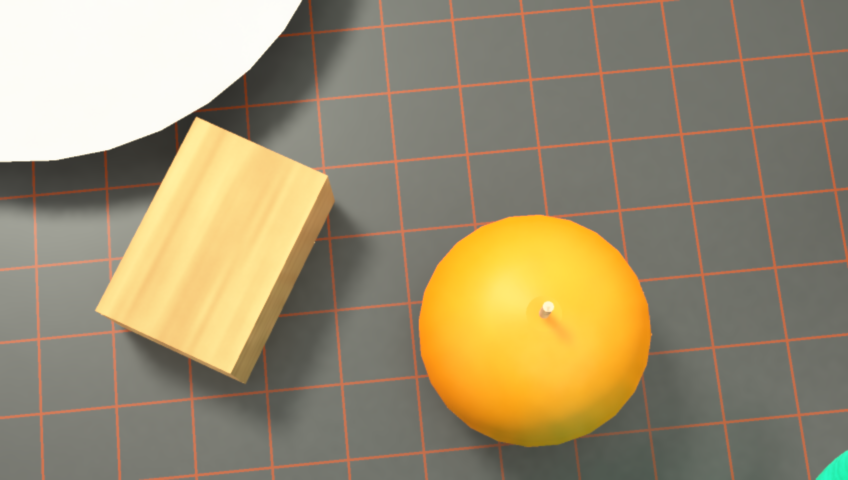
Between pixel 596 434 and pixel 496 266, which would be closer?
pixel 496 266

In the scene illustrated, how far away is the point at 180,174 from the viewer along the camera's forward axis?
0.327 meters

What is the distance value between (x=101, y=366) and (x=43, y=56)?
0.093 meters

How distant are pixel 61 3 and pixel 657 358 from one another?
0.203 metres

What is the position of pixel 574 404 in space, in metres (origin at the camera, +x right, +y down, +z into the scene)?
(0.036, 0.040, 0.295)

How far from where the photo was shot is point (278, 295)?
0.333 metres

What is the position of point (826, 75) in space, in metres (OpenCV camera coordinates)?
(0.120, -0.049, 0.363)

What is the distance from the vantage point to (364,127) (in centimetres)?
35.9

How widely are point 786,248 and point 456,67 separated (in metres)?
0.110

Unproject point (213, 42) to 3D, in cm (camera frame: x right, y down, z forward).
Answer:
(-6.0, -5.6, 34.9)

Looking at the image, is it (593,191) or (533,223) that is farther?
(593,191)

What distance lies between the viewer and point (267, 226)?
0.324 meters

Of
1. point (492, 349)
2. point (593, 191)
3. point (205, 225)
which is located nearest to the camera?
point (492, 349)

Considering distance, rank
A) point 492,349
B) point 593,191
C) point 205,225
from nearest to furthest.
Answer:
point 492,349, point 205,225, point 593,191

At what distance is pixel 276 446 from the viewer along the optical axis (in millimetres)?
339

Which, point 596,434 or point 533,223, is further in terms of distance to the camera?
point 596,434

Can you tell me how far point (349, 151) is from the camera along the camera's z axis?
35.8 cm

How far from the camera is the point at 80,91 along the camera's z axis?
1.147 ft

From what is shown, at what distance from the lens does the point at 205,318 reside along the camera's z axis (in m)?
0.319

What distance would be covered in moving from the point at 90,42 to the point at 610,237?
16.3 centimetres

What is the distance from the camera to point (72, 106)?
0.346 m

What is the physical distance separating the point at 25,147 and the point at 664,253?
182 millimetres

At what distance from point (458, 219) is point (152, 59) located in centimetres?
10.0
